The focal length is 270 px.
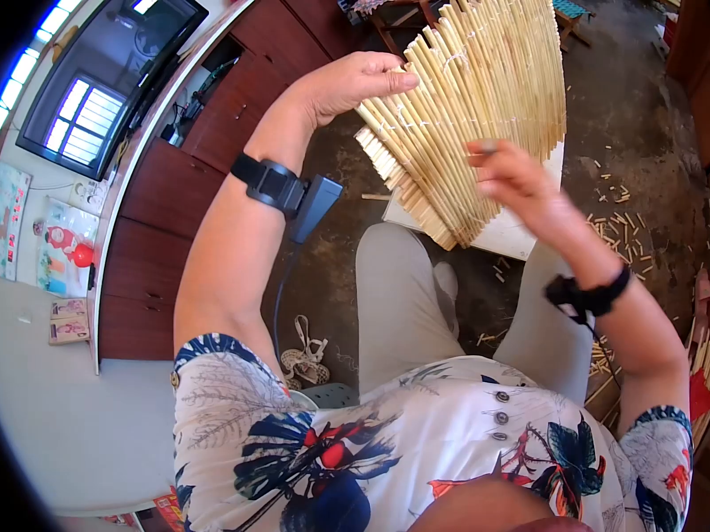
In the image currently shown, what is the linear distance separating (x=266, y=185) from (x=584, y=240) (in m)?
0.29

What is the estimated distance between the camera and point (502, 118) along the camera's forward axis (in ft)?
1.11

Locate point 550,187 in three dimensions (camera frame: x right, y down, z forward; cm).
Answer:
(17.2, -7.1, 18.9)

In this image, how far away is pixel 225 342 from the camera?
206 mm

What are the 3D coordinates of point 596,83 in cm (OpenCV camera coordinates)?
(96.3, -76.6, 58.1)

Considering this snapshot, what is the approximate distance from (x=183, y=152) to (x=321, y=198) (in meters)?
0.91

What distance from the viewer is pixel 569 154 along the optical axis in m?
0.69

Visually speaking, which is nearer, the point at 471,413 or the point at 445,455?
the point at 445,455

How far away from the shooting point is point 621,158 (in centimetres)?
57.4

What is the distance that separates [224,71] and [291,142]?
1.23 meters

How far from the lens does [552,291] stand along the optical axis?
0.26 m

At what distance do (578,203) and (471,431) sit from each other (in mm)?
861

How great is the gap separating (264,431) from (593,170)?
1107 mm

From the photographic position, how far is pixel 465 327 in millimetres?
789

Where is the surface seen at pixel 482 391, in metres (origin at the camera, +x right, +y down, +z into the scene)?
(0.121, 0.125, 0.226)

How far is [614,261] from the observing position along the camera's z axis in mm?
171

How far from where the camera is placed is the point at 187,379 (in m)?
0.17

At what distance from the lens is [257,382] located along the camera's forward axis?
0.664 feet

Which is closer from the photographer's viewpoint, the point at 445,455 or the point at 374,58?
the point at 445,455

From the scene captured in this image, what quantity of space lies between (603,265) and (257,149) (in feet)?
1.09
